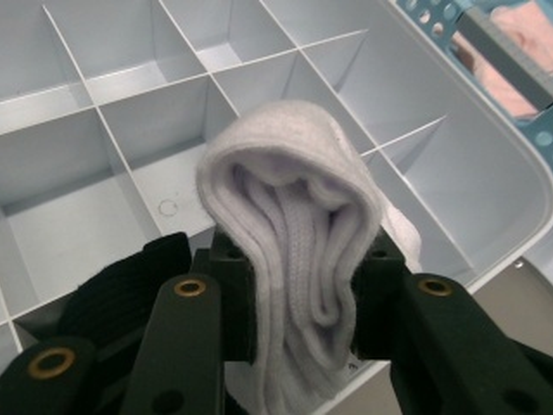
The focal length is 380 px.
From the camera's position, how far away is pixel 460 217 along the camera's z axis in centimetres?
24.4

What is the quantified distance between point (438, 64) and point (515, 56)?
0.05 meters

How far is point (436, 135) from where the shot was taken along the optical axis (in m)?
0.24

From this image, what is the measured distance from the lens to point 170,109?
20.4 centimetres

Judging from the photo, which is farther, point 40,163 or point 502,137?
point 502,137

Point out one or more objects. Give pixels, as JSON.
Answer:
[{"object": "sock", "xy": [292, 251]}]

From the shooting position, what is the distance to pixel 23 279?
16.5 centimetres

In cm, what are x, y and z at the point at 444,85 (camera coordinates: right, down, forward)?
(9.9, -7.2, 22.6)

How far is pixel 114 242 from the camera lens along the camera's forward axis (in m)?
0.20

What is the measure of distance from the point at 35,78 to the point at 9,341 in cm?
16.5

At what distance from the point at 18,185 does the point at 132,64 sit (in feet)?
0.39

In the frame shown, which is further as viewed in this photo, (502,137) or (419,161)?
(419,161)

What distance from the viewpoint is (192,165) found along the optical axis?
234 millimetres

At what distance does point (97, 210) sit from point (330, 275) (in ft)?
0.56

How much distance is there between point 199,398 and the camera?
45mm

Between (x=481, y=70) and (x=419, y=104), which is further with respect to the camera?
(x=481, y=70)

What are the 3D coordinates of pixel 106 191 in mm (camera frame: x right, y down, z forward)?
(-99, -9, 211)

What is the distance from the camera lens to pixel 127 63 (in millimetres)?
252
